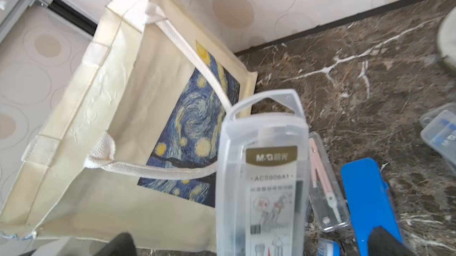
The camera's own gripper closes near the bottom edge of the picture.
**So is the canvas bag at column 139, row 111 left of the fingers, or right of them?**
left

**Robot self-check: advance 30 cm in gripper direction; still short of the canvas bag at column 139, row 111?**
no

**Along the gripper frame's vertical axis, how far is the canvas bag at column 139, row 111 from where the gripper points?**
down by 4.5 cm

